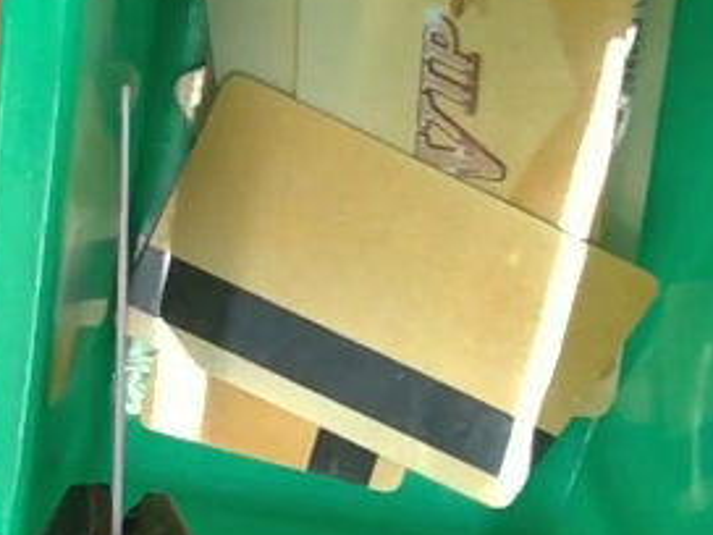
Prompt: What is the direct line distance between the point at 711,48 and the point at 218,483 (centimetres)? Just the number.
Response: 12.2

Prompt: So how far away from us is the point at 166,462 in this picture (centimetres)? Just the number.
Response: 23.4

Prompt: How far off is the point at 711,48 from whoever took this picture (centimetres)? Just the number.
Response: 20.7

